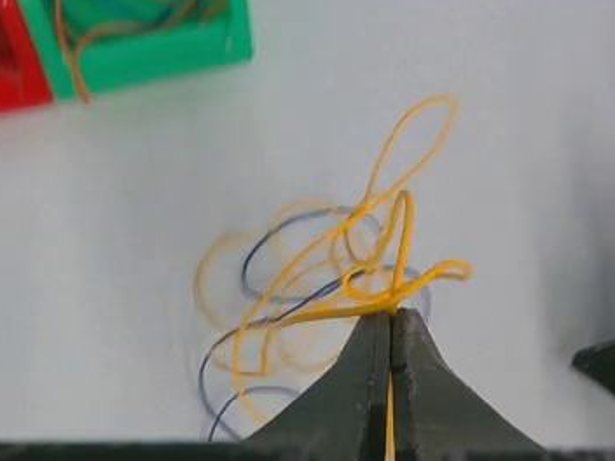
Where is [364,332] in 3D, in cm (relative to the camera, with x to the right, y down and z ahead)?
(1.0, 1.9, 12.3)

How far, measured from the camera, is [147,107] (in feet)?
1.501

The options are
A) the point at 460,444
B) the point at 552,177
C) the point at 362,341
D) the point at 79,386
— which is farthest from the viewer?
the point at 552,177

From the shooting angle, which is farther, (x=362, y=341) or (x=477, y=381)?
(x=477, y=381)

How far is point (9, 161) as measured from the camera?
1.443 ft

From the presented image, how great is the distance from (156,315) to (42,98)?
144 mm

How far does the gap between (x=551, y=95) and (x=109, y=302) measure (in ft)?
1.131

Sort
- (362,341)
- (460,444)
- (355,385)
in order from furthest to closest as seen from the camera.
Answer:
(362,341) → (355,385) → (460,444)

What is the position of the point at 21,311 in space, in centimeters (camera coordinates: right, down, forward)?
(-16.7, 4.8, 42.6)

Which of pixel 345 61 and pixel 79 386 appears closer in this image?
pixel 79 386

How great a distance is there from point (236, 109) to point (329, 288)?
0.135 meters

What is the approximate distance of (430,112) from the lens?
48.5 centimetres

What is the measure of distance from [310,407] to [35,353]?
37.2 centimetres

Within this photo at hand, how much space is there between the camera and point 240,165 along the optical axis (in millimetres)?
459

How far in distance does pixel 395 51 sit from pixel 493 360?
230 millimetres

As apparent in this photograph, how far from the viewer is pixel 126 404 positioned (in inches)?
16.72

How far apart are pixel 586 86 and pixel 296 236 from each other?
0.839ft

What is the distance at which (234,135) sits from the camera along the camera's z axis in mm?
462

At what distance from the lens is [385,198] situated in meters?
0.468

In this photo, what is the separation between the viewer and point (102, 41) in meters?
0.457

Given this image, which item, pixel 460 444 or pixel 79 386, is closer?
pixel 460 444

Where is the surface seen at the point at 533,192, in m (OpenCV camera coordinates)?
(0.166, -0.028, 0.486)

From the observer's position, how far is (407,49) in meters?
0.490
